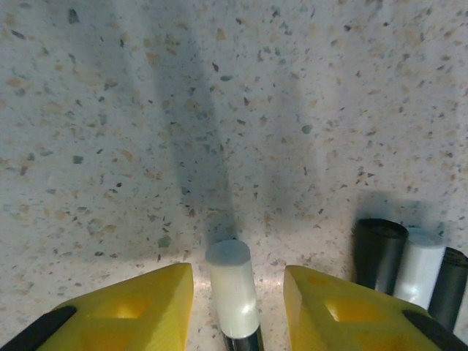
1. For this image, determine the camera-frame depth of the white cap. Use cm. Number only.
9.1
